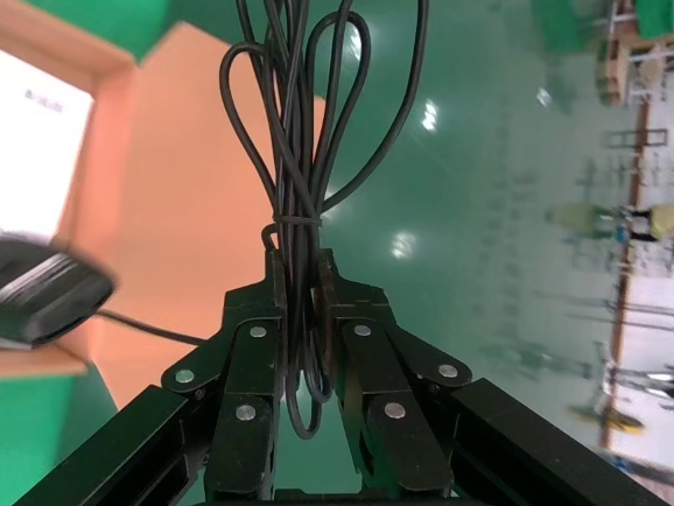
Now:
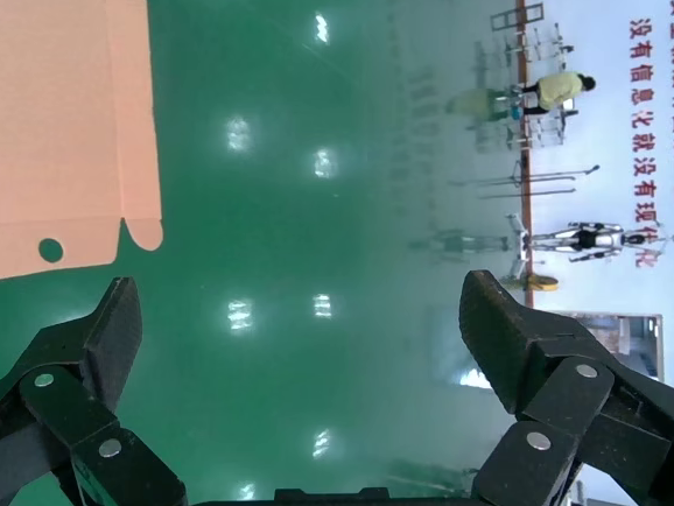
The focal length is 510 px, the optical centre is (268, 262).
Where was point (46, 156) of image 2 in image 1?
[201, 289]
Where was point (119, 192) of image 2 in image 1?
hidden
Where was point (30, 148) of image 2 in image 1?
[190, 281]
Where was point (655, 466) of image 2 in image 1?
on the gripper
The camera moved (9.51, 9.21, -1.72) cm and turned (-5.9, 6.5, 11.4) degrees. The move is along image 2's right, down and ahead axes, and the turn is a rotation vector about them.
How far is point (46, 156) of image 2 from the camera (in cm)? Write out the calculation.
Same point in image 1: (201, 289)
Lens distortion: small
With the camera's turn undone = (201, 289) rotated by (5.9, -6.5, -11.4) degrees = (143, 256)
Shift in y = 256 - 156 = 100 px
Pixels from centre = 256 - 262 = -6 px
Depth = (focal length · move down - pixels from centre · move ahead) / shift = (510 · 9.21 - (-6) · (-1.72)) / 100 = (4697.1 - 10.32) / 100 = 4686.78 / 100 = 46.9 cm
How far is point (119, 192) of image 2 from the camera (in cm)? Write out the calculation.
Same point in image 1: hidden, so can't triangulate
Depth ≈ 53.2 cm
